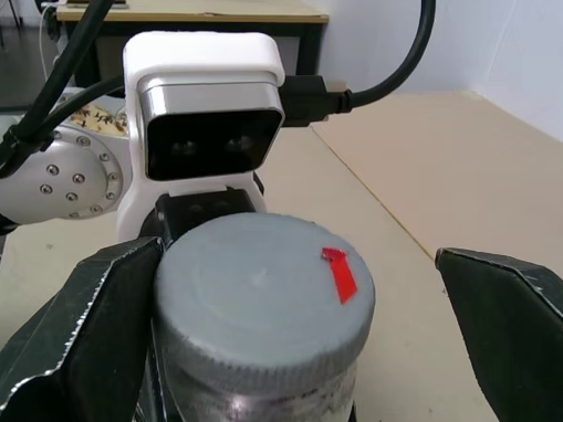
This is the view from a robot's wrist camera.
point (48, 329) to the grey lid @ (260, 289) dist (centimeters):
4.0
farther from camera (point (241, 48) vs the grey lid @ (260, 289)):
point (241, 48)
point (89, 20) camera range (centimeters):
12.9
